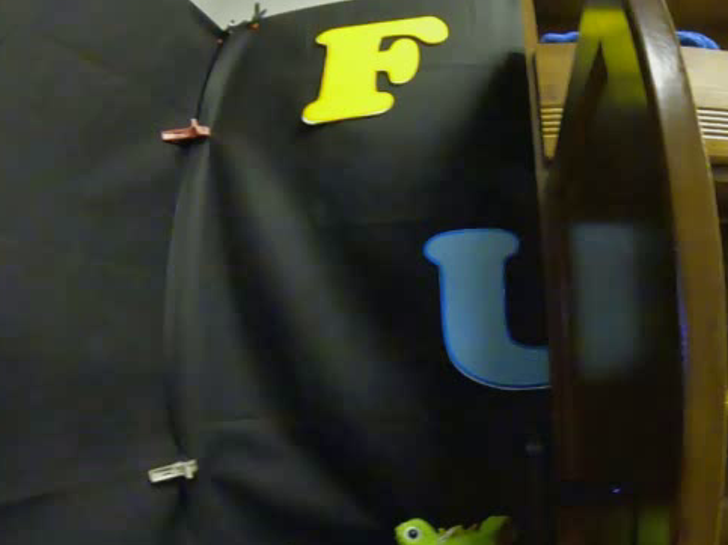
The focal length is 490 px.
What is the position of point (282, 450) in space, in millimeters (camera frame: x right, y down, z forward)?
(-171, 369, 857)

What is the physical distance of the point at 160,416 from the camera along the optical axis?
794 mm

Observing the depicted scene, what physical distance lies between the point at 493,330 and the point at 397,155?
0.405 meters

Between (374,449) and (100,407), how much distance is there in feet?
1.643

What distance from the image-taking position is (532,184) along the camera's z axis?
2.605 ft

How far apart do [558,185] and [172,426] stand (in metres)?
0.792

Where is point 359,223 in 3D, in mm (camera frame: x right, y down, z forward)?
(-11, -101, 877)

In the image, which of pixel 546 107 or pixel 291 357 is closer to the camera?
pixel 546 107

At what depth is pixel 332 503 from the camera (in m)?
0.831

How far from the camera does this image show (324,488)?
2.749 feet

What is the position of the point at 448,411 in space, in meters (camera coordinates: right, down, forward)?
(0.142, 0.273, 0.791)

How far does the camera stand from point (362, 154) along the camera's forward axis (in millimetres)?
898

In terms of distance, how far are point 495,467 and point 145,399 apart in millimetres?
643

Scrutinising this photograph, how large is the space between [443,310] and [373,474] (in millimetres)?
369

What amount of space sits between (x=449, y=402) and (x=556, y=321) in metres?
0.487

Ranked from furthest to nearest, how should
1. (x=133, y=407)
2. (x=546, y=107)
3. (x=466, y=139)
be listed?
(x=466, y=139) → (x=133, y=407) → (x=546, y=107)

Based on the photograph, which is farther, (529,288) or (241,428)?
(241,428)

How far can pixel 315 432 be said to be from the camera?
33.57 inches

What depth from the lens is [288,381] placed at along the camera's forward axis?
0.873 meters

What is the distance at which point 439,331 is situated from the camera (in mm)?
811

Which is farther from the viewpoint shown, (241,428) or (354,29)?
(354,29)

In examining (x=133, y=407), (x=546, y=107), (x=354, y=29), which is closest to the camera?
(x=546, y=107)

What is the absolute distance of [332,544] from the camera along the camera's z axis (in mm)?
823
